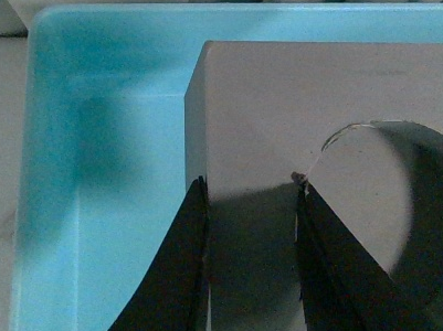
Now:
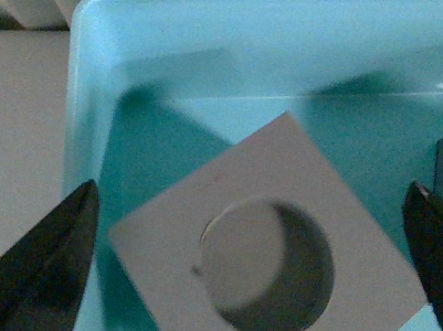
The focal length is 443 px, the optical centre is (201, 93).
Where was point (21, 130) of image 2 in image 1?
out of view
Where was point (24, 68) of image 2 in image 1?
out of view
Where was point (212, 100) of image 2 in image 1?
[159, 97]
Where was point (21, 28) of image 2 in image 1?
out of view
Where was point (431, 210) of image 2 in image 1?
on the gripper
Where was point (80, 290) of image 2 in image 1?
on the gripper
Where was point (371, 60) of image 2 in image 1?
hidden
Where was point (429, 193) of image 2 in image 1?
on the gripper
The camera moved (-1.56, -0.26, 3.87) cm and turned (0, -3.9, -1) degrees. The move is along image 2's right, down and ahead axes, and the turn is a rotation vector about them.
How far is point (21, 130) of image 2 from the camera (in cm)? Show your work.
Same point in image 1: out of view, so can't triangulate
Depth ~ 26.9 cm
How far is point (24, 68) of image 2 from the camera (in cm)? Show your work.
Same point in image 1: out of view, so can't triangulate
Depth ~ 28.5 cm
